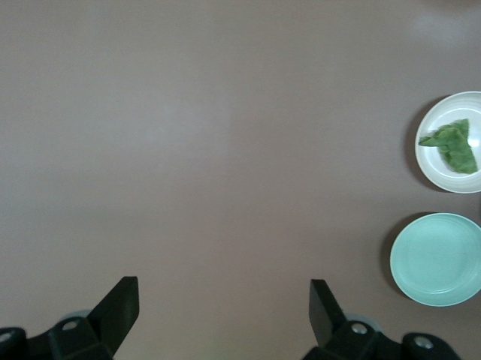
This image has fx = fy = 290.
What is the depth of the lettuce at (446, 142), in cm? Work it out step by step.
Actual size ~ 9.0 cm
Opposite edges: (443, 125), (451, 169)
Size in the image = sqrt((451 - 443)**2 + (169 - 125)**2) = 45 px
Distance from the camera = focal length * actual size / size in the image = 290 * 9.0 / 45 = 58.0 cm
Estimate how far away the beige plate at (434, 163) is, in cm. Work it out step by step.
Actual size ~ 18.4 cm
Opposite edges: (447, 97), (447, 190)
Size in the image = 190 - 97 = 93 px
Distance from the camera = focal length * actual size / size in the image = 290 * 18.4 / 93 = 57.4 cm
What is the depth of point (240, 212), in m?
0.641
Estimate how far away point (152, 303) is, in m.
0.683
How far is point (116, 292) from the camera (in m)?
0.130
